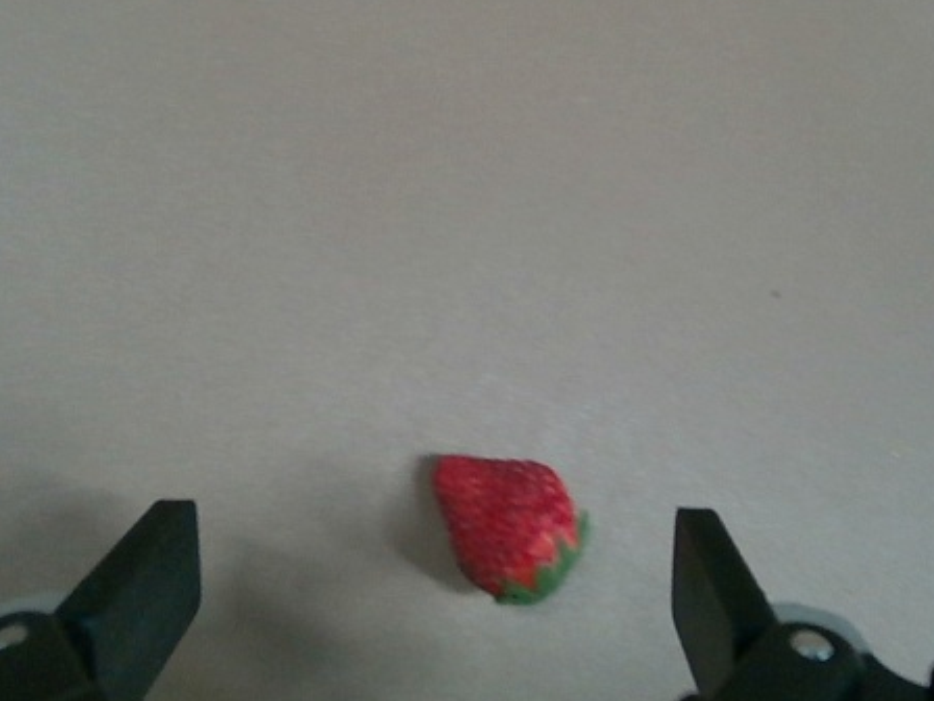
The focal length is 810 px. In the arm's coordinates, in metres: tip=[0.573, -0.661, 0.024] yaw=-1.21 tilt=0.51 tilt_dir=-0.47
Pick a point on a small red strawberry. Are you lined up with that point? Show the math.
Small red strawberry: pixel (515, 528)
Going straight down, the gripper lands at: (399, 540)
Gap right in the image ≈ 0.018 m
Gap up in the image ≈ 0.003 m
Image right, in the arm's axes = (cos(yaw), sin(yaw)) = (cos(-1.21), sin(-1.21)) = (0.353, -0.936)
Image up, in the arm's axes = (-sin(yaw), cos(yaw)) = (0.936, 0.353)
Move = gap right · image right + gap up · image up = 0.018 · (0.353, -0.936) + 0.003 · (0.936, 0.353) = (0.009, -0.016) m
Goal = tip + move = (0.573, -0.661) + (0.009, -0.016) = (0.582, -0.677) m
Distance to move = √(0.009² + (-0.016)²) = 0.018 m
Lined up (within 0.02 m)? 0.018 < 0.02, so yes
